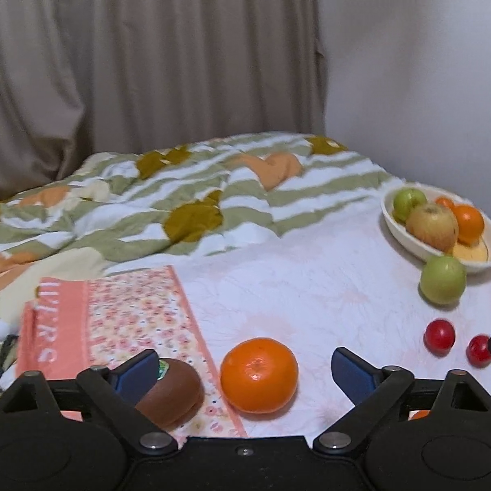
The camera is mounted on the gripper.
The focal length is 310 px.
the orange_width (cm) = 5.7
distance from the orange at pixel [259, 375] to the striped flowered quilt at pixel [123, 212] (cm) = 69.7
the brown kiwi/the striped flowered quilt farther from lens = striped flowered quilt
